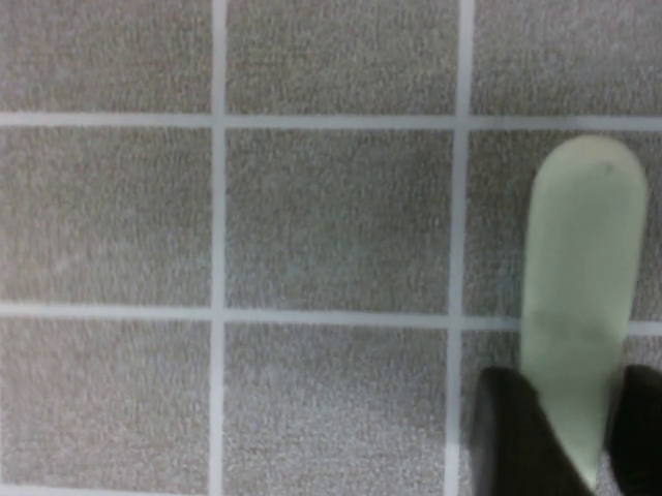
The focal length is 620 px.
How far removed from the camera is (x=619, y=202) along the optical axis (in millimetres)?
115

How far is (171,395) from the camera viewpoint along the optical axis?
0.467ft

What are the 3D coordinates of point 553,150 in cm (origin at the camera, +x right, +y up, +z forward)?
(4.8, 2.3, 13.5)

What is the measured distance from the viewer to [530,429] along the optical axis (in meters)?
0.088

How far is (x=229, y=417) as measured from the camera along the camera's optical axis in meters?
0.141

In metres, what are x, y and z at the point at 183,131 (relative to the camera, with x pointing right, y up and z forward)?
(-0.033, 0.028, 0.142)

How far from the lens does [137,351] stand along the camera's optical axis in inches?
5.62

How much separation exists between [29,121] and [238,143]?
4.8cm

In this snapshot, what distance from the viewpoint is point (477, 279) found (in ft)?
0.452

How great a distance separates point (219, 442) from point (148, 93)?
8.1cm

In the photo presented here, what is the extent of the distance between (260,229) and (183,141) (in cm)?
2.7

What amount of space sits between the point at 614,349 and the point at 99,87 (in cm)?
12.2

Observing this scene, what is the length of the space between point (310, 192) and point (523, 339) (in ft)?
0.180

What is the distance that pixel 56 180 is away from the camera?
0.144m

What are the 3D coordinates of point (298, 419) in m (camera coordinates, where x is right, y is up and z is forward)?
(-0.007, -0.036, 0.140)

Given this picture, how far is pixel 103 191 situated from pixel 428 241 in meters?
0.074

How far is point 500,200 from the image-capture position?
13.7 cm

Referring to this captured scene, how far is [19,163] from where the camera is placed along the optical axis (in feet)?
0.473
